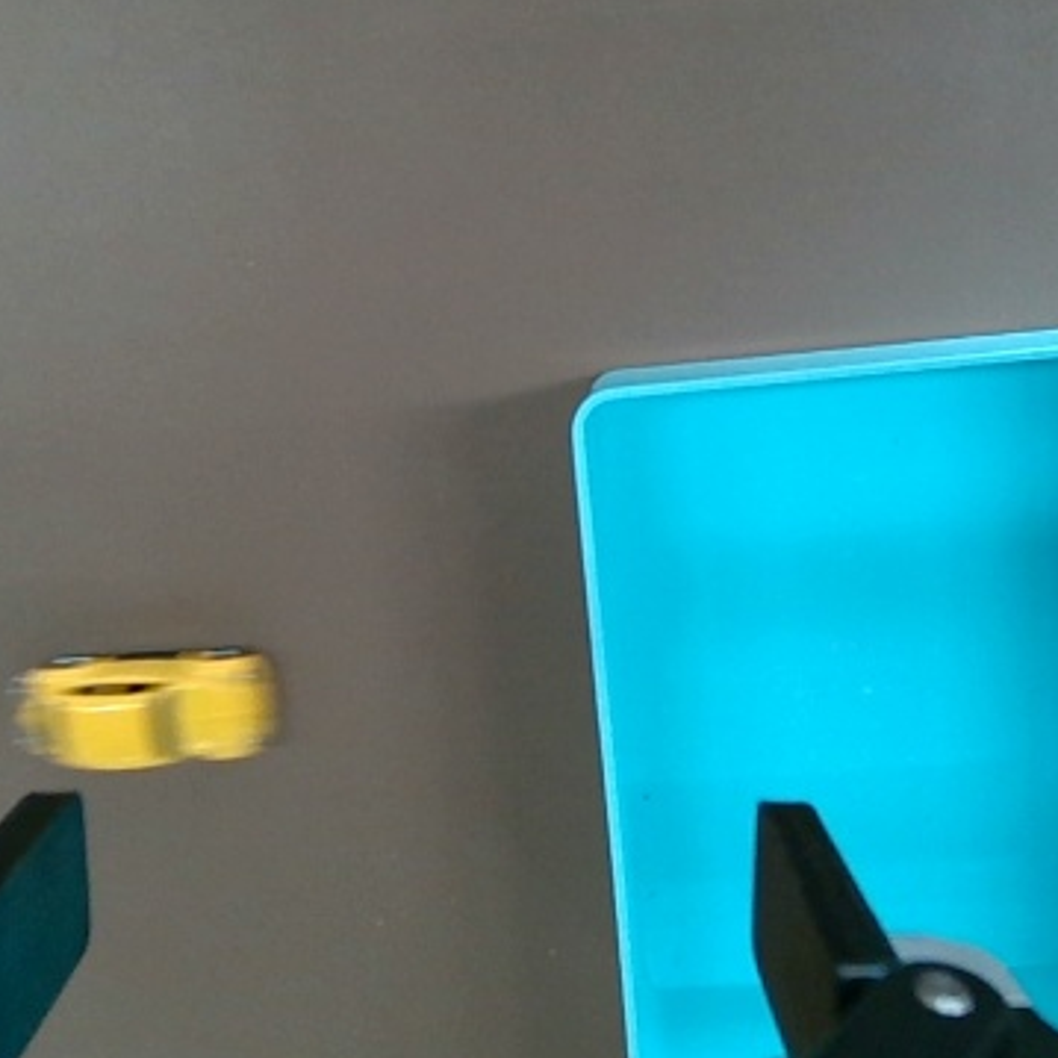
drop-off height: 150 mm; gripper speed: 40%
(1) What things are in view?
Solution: Toy car, blue bin, gripper fingers, tabletop
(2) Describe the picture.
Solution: A small yellow toy car sits on a grey-brown surface beside a bright blue bin, with dark gripper fingers at the lower edges.
(3) Check the length of the yellow beetle car located at x=148, y=711. Use inches. Return JSON.
Solution: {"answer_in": 4.9}
(4) How wide do my fingers need to spread to hold the yellow beetle car located at x=148, y=711, in inches? Return JSON.
Solution: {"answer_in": 2.0}
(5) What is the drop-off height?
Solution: 150 mm
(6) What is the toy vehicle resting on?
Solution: The grey-brown surface
